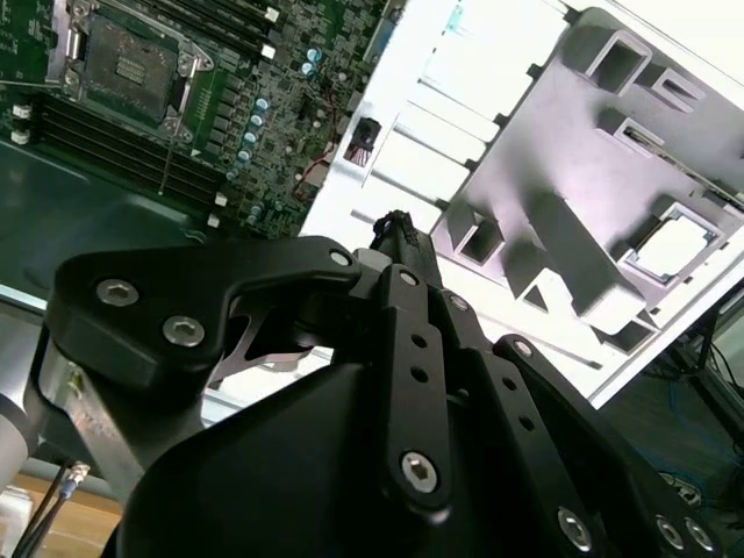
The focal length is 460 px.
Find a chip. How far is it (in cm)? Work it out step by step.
Pixel: (130, 70)
Endpoints: (110, 108), (141, 37)
Size in the image = √((141 - 110)² + (108 - 37)²) = 77 px
Physical size ≈ 5.6 cm
Distance = focal length × physical size / size in the image = 460 × 5.6 / 77 = 33.5 cm
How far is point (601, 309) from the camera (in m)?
0.258
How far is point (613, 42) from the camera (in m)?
0.278
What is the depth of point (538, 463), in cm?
7.4
